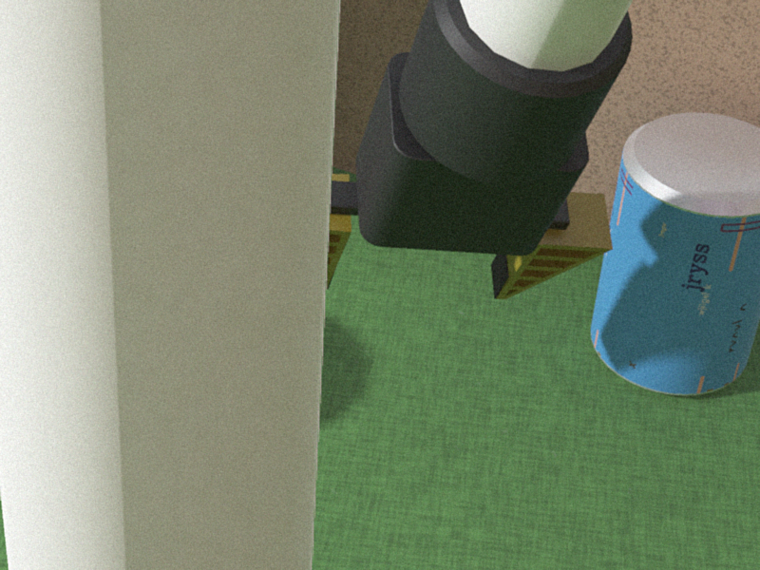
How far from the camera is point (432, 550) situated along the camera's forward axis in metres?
0.541

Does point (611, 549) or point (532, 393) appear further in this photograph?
point (532, 393)

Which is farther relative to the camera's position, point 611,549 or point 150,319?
point 611,549

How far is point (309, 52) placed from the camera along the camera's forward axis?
0.525 ft

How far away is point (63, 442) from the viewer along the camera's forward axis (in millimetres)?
177

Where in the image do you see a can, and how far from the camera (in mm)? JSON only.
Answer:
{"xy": [682, 256], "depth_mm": 559}

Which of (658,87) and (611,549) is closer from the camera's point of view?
(611,549)

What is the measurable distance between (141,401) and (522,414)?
1.449ft

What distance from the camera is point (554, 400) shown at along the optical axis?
0.608 metres

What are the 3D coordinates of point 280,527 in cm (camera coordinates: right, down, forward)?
(-1.4, 3.5, 19.5)

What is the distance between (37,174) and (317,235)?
0.038 metres

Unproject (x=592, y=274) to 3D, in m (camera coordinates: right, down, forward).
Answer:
(0.107, -0.006, 0.678)

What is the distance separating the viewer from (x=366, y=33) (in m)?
0.679

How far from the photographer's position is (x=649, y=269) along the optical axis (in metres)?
0.572

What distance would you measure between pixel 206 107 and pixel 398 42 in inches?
20.91

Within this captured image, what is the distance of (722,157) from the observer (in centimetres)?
56.7

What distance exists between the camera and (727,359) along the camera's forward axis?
599 mm

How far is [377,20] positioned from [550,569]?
11.37 inches
